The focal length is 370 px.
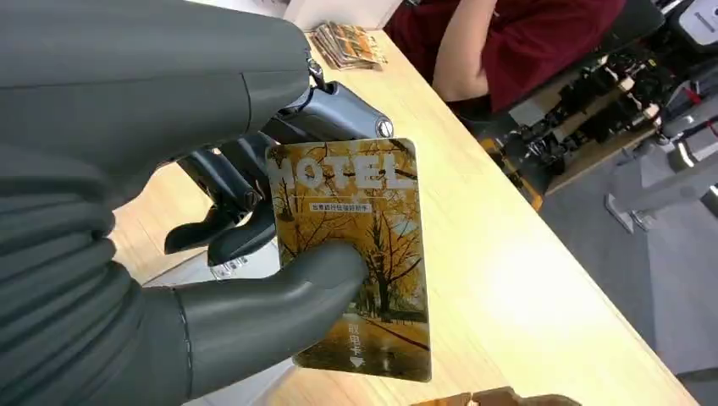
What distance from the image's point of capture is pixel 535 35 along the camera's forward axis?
61.3 cm

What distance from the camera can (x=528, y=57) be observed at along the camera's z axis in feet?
2.042

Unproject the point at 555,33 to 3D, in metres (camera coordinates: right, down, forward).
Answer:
(0.325, -0.284, 0.600)

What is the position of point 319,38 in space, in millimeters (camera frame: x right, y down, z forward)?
(-46, -201, 441)

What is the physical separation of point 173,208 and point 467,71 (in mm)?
585

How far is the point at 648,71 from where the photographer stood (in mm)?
1738

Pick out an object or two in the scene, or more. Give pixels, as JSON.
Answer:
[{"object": "card", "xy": [389, 245]}]

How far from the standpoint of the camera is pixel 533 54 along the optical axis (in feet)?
2.027

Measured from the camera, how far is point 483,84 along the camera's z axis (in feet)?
2.217

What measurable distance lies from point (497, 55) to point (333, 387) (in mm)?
617

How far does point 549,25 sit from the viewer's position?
23.59 inches

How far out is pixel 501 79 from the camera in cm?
66.0

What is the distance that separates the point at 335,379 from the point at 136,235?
0.153m

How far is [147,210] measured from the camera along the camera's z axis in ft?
0.751
